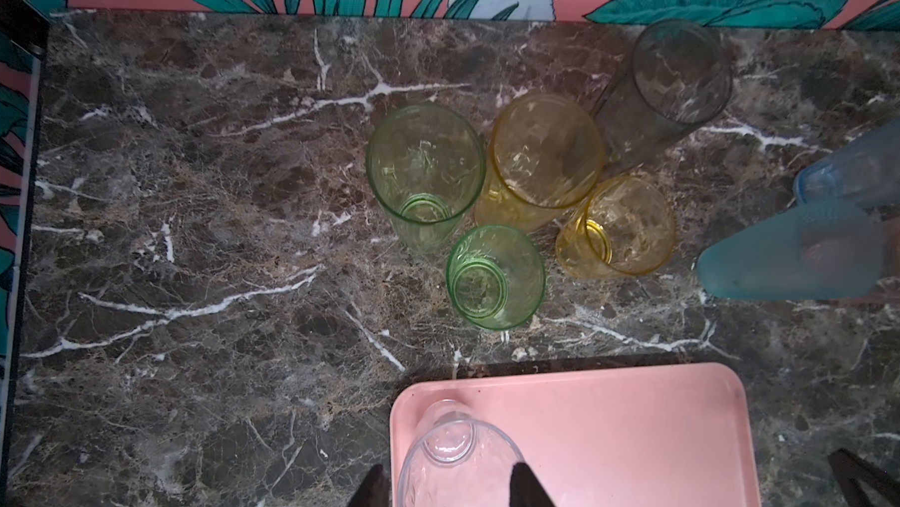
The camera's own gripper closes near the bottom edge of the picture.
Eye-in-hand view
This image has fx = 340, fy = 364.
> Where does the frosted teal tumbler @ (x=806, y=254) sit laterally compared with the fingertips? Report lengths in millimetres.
301 millimetres to the right
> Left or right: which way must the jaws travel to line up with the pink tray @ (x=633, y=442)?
right
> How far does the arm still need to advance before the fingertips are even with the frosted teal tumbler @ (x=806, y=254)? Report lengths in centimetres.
approx. 19.4 centimetres
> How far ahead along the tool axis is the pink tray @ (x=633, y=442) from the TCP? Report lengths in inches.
approx. 7.4 inches
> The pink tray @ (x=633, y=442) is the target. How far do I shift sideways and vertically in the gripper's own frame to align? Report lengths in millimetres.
204 millimetres to the right, then 210 millimetres down
